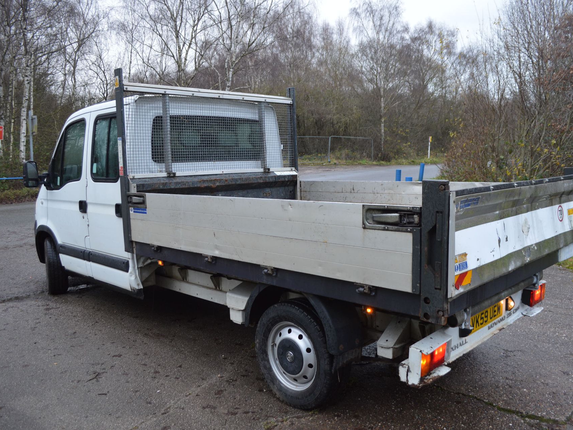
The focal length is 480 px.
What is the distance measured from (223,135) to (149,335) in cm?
227

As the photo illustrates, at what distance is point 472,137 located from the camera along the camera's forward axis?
34.5 ft

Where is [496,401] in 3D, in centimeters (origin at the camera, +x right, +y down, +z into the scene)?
(155, 137, 348)

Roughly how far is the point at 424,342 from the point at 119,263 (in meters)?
3.20

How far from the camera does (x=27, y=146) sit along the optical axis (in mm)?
20954

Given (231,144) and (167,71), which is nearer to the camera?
(231,144)

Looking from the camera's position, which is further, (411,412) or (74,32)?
(74,32)

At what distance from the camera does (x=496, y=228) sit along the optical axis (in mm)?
2896

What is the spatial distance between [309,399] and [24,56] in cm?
1936

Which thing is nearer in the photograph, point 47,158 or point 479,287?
point 479,287

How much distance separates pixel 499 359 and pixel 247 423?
233cm

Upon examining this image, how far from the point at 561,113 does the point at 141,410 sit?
29.5 ft

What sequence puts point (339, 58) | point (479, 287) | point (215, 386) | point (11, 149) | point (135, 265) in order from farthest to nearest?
1. point (339, 58)
2. point (11, 149)
3. point (135, 265)
4. point (215, 386)
5. point (479, 287)

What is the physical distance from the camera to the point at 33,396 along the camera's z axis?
371cm

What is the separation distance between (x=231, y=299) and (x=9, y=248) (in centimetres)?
707

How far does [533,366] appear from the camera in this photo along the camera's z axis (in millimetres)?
4018

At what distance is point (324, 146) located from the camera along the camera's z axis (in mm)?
32191

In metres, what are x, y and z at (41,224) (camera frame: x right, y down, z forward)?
(-3.12, 0.12, 6.21)

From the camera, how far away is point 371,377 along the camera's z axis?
3.92 m

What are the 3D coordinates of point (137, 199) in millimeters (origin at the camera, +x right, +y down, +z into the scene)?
(-1370, -139, 4434)

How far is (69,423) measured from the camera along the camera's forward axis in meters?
3.31

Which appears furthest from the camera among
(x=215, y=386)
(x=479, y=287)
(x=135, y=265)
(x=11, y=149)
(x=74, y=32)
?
(x=74, y=32)

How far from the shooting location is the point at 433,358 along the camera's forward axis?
2778 millimetres
